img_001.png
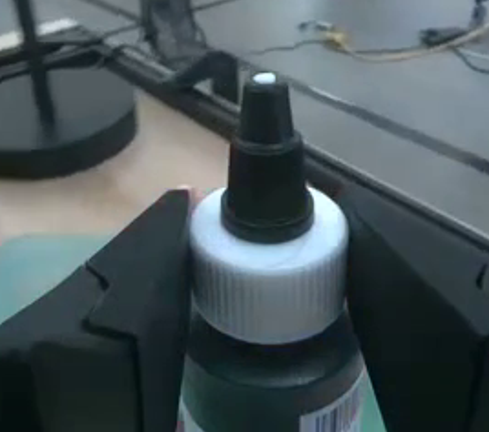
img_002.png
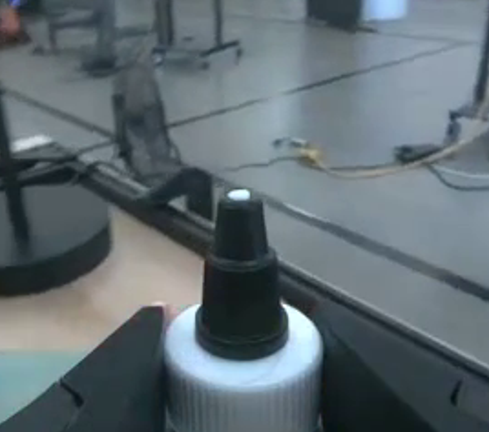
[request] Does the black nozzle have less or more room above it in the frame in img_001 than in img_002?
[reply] Less.
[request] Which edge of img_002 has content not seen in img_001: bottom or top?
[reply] Top.
